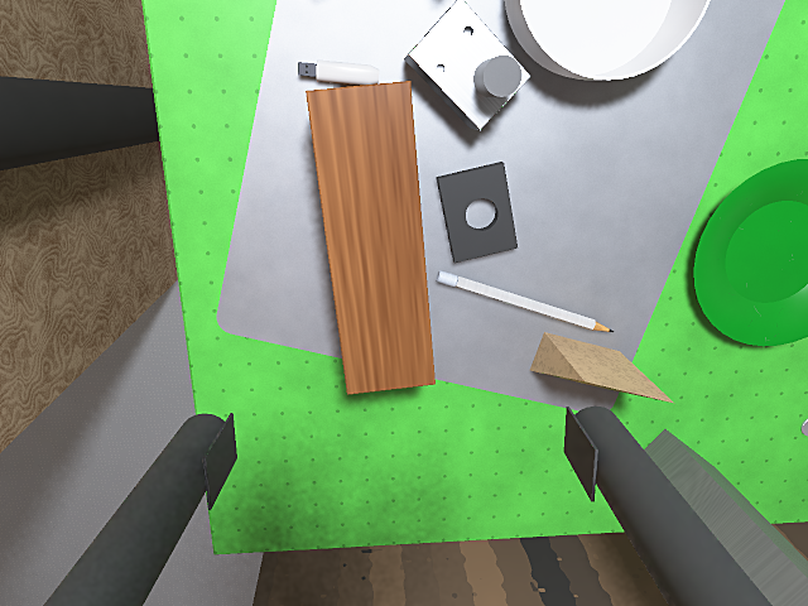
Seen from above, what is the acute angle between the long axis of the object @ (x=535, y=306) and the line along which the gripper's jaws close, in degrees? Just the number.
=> 20
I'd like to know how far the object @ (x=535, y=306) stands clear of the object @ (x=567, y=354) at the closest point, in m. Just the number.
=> 0.012
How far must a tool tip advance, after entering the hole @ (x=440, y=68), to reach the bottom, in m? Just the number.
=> 0.006
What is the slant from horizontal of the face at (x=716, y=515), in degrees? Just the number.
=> 90
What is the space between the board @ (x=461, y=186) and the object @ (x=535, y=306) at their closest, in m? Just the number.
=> 0.009
